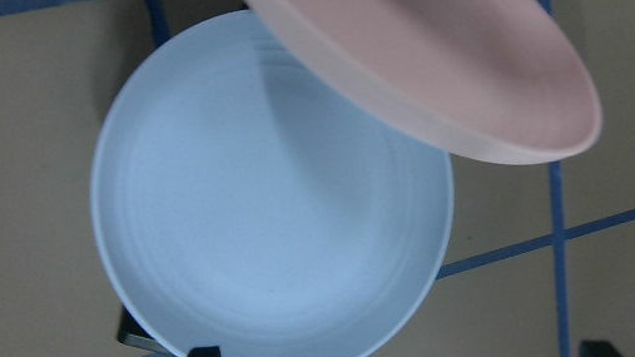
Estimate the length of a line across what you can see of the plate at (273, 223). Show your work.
Actual span ≈ 20.0 cm
Edge pixels: (111, 110), (403, 321)
Apparent span = √((403 - 111)² + (321 - 110)²) = 360 px
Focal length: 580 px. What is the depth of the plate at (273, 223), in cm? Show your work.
Distance from the camera = focal length · actual span / apparent span = 580 · 20.0 / 360 = 32.2 cm
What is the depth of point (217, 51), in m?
0.312
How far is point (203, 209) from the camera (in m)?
0.333
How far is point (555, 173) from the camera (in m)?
0.431
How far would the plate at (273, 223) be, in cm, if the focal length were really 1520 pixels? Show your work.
Distance from the camera = focal length · actual span / apparent span = 1520 · 20.0 / 360 = 84.4 cm
